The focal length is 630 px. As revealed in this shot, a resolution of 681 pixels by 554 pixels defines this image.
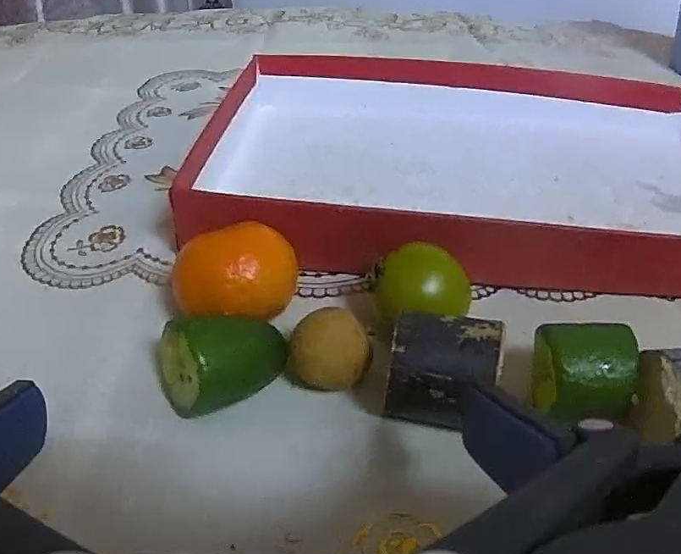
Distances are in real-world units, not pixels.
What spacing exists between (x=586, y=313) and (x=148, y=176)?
228mm

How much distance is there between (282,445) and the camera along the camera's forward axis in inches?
7.30

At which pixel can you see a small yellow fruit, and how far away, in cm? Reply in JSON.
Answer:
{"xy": [328, 349], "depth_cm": 19.4}

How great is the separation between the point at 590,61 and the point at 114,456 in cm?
54.5

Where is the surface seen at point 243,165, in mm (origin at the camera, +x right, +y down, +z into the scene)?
(-51, -59, 330)

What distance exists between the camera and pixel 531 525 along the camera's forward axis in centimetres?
7.2

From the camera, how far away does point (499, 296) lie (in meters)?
0.252

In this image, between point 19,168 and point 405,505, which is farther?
point 19,168

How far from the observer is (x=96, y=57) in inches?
19.51

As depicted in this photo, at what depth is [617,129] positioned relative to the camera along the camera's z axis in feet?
1.263

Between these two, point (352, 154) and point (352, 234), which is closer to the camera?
point (352, 234)

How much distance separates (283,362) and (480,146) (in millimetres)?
212

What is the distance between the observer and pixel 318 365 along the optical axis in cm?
19.4

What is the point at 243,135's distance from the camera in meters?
0.354

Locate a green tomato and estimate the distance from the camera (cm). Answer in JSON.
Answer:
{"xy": [423, 283], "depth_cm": 21.2}

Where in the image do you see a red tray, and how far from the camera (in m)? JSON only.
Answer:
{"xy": [493, 252], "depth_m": 0.241}

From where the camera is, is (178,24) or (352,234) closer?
(352,234)

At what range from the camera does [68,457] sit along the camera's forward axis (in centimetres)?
17.4

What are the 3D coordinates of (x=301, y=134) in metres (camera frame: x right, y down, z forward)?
(-0.022, -0.083, 0.363)
